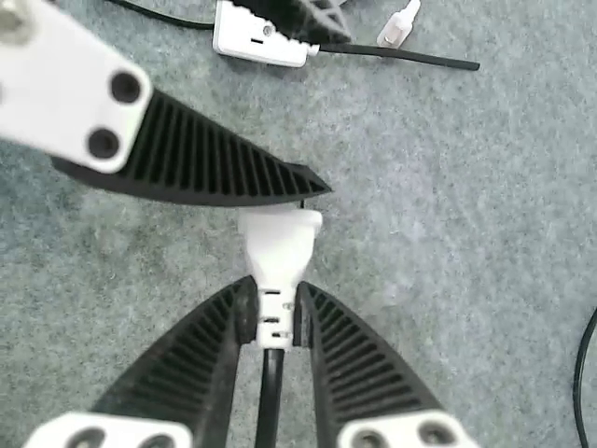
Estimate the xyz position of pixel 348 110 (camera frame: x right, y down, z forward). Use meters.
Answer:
(0.025, -0.071, 0.262)

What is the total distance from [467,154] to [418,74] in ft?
0.214

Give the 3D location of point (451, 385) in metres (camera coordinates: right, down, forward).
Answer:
(0.092, 0.103, 0.271)

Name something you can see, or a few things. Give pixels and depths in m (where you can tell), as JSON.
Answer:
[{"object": "cord", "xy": [268, 392]}, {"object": "white plug", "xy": [277, 245], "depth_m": 0.127}, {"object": "desk", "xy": [448, 187], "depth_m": 0.286}]

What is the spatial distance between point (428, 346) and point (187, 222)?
167 mm

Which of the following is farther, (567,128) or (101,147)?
(567,128)

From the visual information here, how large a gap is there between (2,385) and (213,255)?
108 mm

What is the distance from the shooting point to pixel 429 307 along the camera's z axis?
27.1 cm

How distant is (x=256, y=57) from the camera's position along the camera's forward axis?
0.226 meters

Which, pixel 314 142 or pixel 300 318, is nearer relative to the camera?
pixel 300 318

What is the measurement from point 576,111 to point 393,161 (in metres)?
0.187

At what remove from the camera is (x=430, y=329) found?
269 mm

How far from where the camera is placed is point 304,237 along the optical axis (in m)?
0.128

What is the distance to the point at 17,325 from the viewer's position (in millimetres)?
189

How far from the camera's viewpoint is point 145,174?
0.082m

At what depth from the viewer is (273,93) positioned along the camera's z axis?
0.245m

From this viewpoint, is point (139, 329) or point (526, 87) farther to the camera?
point (526, 87)

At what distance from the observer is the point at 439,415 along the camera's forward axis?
75 millimetres
